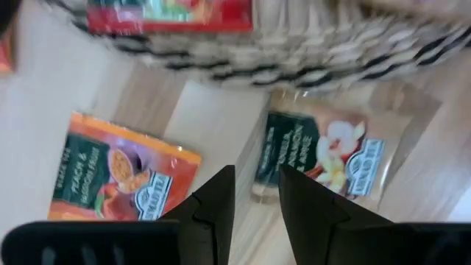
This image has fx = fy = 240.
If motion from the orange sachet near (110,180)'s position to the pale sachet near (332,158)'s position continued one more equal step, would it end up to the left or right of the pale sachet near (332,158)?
Right.
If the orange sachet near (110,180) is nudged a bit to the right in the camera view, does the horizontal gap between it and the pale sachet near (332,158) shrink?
Yes.
